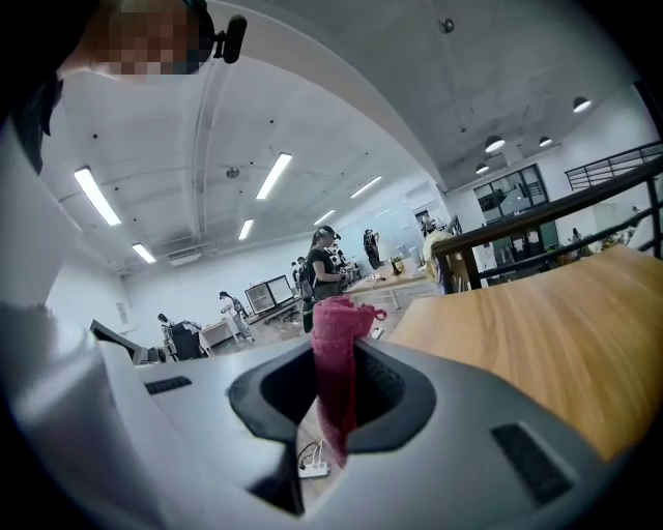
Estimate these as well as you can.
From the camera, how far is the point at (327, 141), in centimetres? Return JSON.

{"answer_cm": 299}

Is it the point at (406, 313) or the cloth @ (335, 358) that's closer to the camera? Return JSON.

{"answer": "cloth @ (335, 358)"}

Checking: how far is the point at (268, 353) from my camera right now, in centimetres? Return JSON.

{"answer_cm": 7}

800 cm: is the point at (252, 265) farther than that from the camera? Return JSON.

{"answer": false}

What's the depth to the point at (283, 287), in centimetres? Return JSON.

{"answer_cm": 266}

